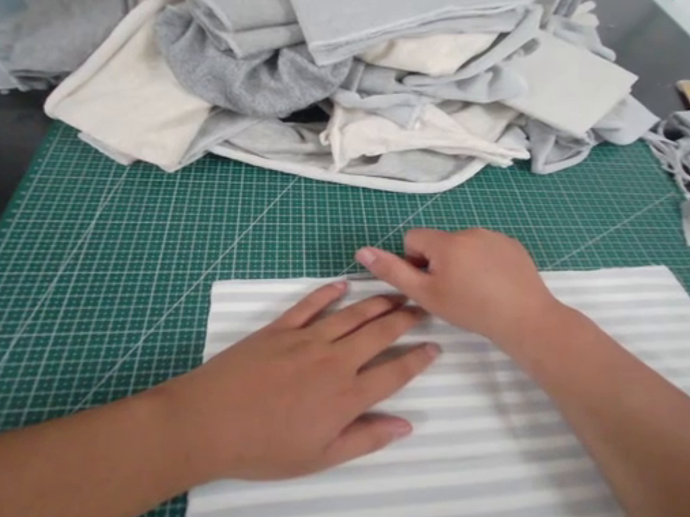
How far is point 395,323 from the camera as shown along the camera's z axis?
0.285m

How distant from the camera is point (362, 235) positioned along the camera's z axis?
1.119 feet

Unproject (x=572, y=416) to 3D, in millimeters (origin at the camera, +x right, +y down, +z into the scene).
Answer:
(132, 118, 267)

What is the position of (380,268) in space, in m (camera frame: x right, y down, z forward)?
(0.024, 0.008, 0.285)

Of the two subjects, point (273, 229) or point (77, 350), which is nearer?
point (77, 350)

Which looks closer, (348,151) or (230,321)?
(230,321)

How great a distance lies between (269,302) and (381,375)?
9.6cm

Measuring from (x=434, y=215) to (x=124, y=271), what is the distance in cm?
24.6

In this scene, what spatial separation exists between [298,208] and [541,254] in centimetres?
21.4

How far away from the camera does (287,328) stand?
27.3 cm

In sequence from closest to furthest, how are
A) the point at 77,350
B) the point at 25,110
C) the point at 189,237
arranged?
1. the point at 77,350
2. the point at 189,237
3. the point at 25,110

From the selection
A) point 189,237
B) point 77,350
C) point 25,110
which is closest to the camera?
point 77,350

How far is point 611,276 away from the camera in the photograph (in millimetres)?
362

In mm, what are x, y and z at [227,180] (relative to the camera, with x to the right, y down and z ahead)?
(-99, -87, 344)

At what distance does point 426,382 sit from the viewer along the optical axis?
0.291m

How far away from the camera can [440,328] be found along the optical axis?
316 mm

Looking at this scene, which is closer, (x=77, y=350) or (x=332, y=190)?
(x=77, y=350)

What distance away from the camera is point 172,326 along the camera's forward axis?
0.946 feet

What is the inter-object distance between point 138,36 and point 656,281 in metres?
0.501

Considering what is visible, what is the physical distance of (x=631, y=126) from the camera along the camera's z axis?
0.428 m

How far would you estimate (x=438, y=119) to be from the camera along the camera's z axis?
34.5cm

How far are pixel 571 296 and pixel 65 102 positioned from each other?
45.4 centimetres

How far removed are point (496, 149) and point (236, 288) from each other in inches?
10.66
